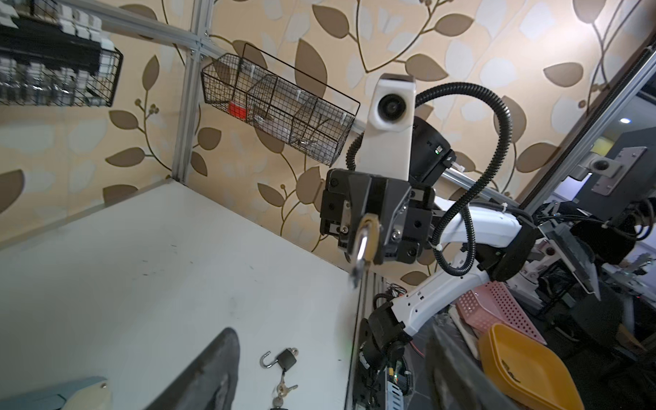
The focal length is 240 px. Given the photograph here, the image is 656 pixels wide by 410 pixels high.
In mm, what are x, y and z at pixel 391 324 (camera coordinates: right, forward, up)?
(132, 504, -233)

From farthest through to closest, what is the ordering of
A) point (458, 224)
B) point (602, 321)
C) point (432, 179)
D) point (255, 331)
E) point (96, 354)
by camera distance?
point (602, 321) → point (255, 331) → point (96, 354) → point (458, 224) → point (432, 179)

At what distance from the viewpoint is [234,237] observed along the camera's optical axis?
0.728 m

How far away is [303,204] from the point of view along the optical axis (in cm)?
83.8

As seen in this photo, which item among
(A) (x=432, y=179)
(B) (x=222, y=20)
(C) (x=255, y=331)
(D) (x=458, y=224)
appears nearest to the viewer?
(A) (x=432, y=179)

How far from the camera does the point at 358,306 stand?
0.706 m

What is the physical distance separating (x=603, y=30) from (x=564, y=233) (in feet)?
1.515

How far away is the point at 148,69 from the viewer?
24.25 inches

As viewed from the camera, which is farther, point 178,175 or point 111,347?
point 178,175

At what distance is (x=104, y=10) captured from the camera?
457 millimetres

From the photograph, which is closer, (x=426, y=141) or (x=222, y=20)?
(x=426, y=141)

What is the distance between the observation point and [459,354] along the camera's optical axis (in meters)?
0.076

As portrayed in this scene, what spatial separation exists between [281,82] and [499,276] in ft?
2.211

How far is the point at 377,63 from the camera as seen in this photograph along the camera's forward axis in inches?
24.99

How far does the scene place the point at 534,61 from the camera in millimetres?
565

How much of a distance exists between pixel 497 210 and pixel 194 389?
1.756 feet

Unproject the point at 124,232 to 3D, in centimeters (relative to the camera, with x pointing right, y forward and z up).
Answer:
(-49.1, 59.5, -6.1)

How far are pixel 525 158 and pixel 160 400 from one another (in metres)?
0.832

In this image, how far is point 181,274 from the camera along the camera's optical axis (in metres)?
0.567

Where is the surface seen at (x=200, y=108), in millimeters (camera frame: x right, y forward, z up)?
(-414, 796, 295)

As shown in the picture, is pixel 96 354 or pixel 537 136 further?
pixel 537 136

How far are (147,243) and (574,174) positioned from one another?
1.081 metres

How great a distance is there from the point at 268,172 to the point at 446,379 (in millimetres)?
801
